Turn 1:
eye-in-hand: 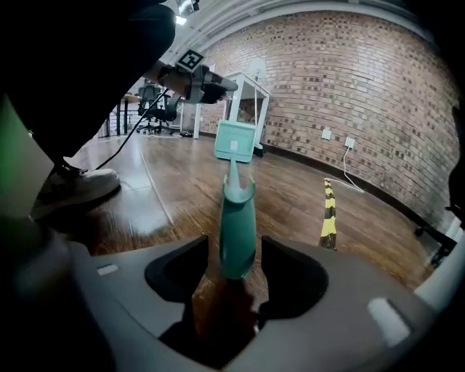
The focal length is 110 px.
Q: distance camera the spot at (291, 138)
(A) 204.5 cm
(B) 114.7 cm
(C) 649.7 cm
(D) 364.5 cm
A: B
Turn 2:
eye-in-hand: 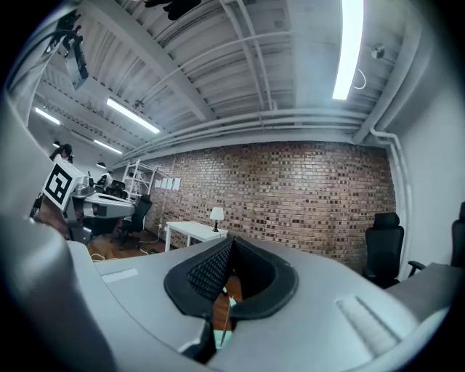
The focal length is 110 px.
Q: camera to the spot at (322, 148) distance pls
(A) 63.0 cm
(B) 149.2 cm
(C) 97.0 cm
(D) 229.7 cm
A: B
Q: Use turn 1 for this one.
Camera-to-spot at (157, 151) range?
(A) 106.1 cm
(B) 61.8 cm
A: B
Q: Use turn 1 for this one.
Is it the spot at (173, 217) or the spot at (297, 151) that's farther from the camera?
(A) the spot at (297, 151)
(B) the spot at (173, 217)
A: A
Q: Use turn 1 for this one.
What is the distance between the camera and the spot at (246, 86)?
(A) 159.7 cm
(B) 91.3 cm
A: B
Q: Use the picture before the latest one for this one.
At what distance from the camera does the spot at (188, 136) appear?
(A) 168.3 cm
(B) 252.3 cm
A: A
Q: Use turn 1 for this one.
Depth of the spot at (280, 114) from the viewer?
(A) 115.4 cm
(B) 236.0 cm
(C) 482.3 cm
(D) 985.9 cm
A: A
